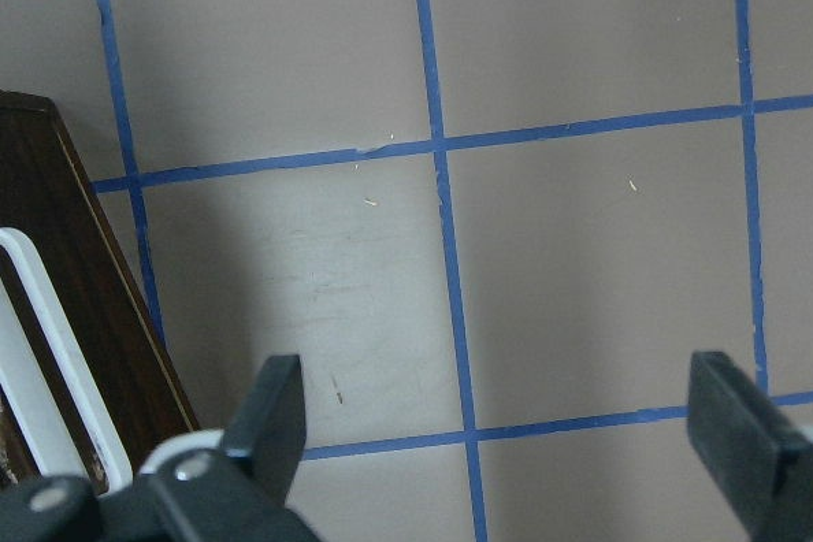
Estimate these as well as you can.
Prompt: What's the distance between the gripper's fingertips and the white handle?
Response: It's 29.3 centimetres.

